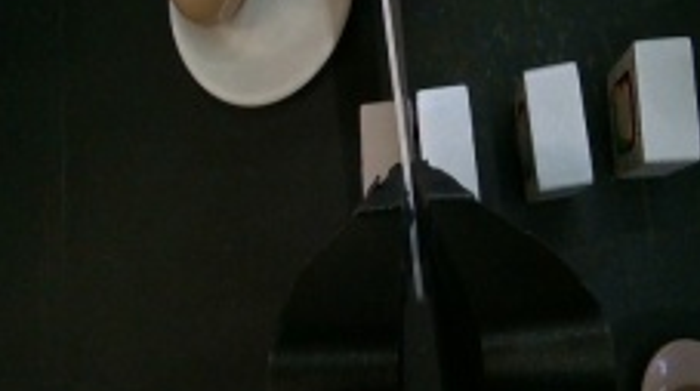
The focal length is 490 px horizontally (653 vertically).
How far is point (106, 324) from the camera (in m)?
0.260
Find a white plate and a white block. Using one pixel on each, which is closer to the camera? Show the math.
White plate: at (291, 20), depth ≈ 26.7 cm
White block: at (652, 100), depth ≈ 19.4 cm
Depths: 19.4 < 26.7
Answer: white block
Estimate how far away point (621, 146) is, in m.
0.218
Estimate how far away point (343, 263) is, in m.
0.089
